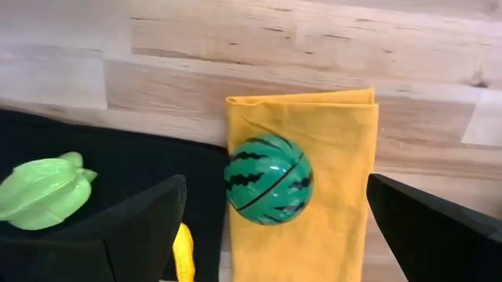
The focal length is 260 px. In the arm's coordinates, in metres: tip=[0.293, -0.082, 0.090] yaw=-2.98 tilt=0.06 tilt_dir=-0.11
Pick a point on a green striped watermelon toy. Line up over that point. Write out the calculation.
Green striped watermelon toy: at (269, 176)
Where the gripper would land: (277, 139)
Offset right in the picture ≈ -0.005 m
Offset up in the picture ≈ -0.016 m
Picture right, in the arm's axes = (cos(yaw), sin(yaw)) = (cos(-2.98), sin(-2.98)) = (-0.987, -0.161)
Picture up, in the arm's axes = (-sin(yaw), cos(yaw)) = (0.161, -0.987)
Move = offset right × picture right + offset up × picture up = -0.005 × (-0.987, -0.161) + (-0.016) × (0.161, -0.987) = (0.002, 0.017) m
Goal = tip + move = (0.293, -0.082) + (0.002, 0.017) = (0.295, -0.065) m
Distance to move = √(0.002² + 0.017²) = 0.017 m
Lined up to begin with (within 0.02 m)? 0.017 < 0.02, so yes
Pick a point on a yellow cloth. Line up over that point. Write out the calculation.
Yellow cloth: at (306, 250)
Where the gripper would land: (277, 139)
Offset right in the picture ≈ 0.030 m
Offset up in the picture ≈ -0.115 m
Picture right, in the arm's axes = (cos(yaw), sin(yaw)) = (cos(-2.98), sin(-2.98)) = (-0.987, -0.161)
Picture up, in the arm's axes = (-sin(yaw), cos(yaw)) = (0.161, -0.987)
Move = offset right × picture right + offset up × picture up = 0.030 × (-0.987, -0.161) + (-0.115) × (0.161, -0.987) = (-0.048, 0.109) m
Goal = tip + move = (0.293, -0.082) + (-0.048, 0.109) = (0.245, 0.027) m
Distance to move = √((-0.048)² + 0.109²) = 0.119 m
Lined up to begin with (within 0.02 m)? 0.119 ≥ 0.02, so no
